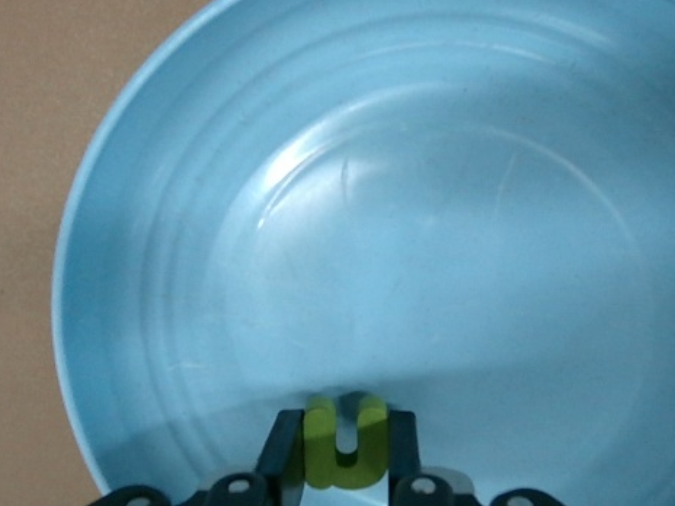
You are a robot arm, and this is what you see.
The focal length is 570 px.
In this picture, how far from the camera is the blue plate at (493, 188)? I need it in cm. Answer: The depth is 14.7 cm.
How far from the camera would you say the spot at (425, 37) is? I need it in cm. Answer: I'd say 13.7 cm.
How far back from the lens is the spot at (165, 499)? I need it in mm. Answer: 115 mm.
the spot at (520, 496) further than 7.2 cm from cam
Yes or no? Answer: yes
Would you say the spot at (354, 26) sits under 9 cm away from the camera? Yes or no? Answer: no
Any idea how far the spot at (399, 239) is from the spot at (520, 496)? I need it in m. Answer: My estimate is 0.071 m.
